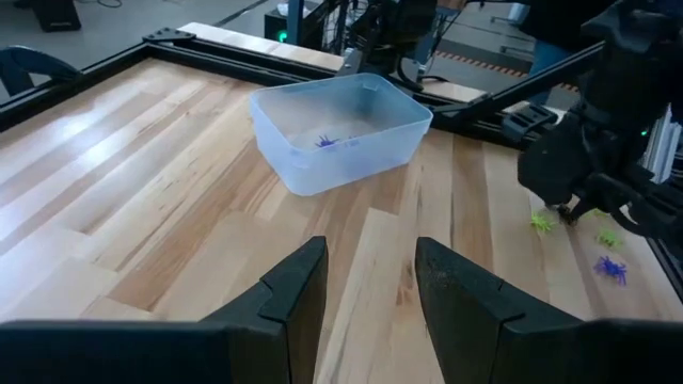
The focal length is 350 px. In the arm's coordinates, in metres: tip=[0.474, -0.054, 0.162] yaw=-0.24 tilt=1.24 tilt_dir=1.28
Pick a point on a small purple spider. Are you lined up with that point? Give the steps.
Small purple spider: pixel (608, 268)
Where the gripper would land if it went straight down: below the image
Error right in the image ≈ 0.288 m
Error up in the image ≈ 0.154 m
Image right, in the arm's axes = (cos(yaw), sin(yaw)) = (cos(-0.24), sin(-0.24)) = (0.971, -0.238)
Image up, in the arm's axes = (-sin(yaw), cos(yaw)) = (0.238, 0.971)
Move = error right · image right + error up · image up = 0.288 · (0.971, -0.238) + 0.154 · (0.238, 0.971) = (0.316, 0.081) m
Goal = tip + move = (0.474, -0.054) + (0.316, 0.081) = (0.790, 0.027) m
Distance to move = √(0.316² + 0.081²) = 0.326 m
Lined up (within 0.02 m)? 0.326 ≥ 0.02, so no
